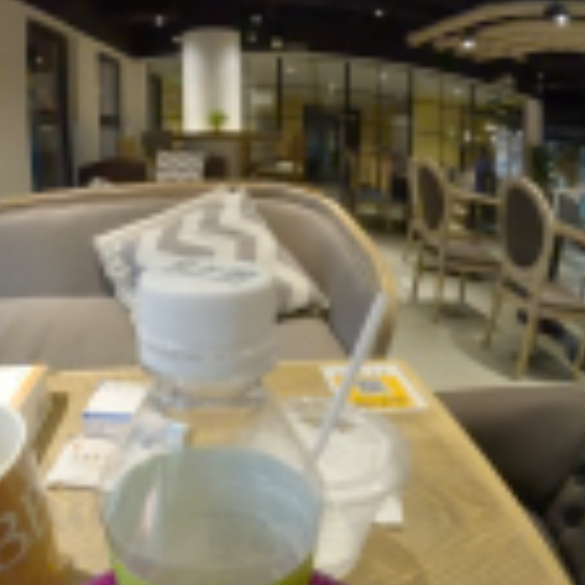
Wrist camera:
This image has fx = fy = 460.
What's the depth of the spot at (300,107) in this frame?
Roughly 589.2 cm.
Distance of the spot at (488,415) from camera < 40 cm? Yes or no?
no
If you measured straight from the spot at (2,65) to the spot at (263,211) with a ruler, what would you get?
It comes to 253.9 cm.
